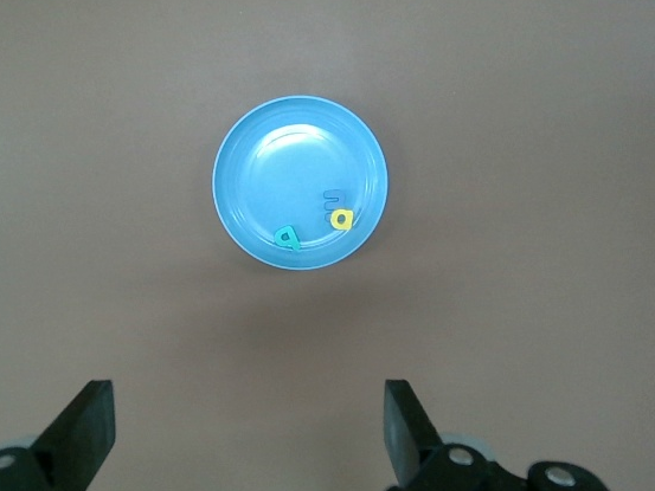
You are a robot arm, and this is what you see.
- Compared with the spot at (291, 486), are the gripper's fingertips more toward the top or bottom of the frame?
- The gripper's fingertips are nearer the top of the frame than the spot at (291, 486).
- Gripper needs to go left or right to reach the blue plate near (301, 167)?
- In this image, the blue plate near (301, 167) sits on the gripper's right.
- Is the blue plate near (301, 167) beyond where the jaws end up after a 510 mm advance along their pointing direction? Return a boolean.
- false
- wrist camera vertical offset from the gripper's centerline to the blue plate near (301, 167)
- In gripper coordinates, the vertical delta from the gripper's pointing axis to the blue plate near (301, 167) is 87 mm up.
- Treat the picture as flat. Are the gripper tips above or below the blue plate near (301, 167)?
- The gripper tips appear below the blue plate near (301, 167) in the picture.
